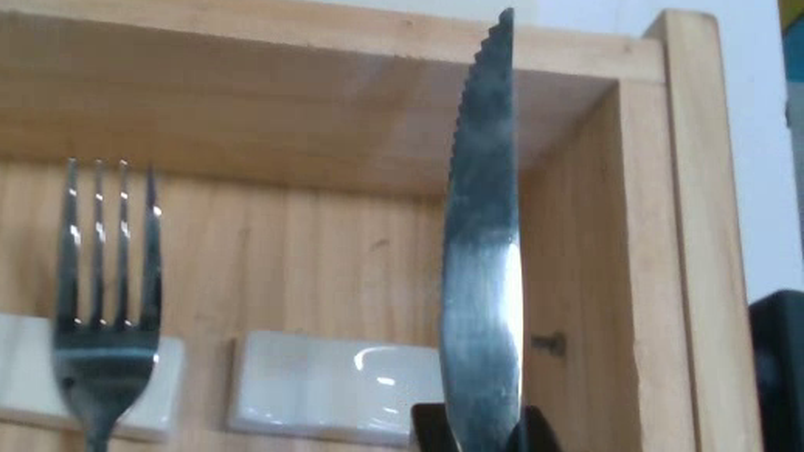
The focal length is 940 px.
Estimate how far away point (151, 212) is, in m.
0.305
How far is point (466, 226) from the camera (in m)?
0.171
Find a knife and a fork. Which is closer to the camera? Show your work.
Knife: at (483, 308), depth ≈ 16.9 cm
Fork: at (104, 384), depth ≈ 28.8 cm
Compare the depths: 16.9 < 28.8
Closer: knife
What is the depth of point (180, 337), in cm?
31.9
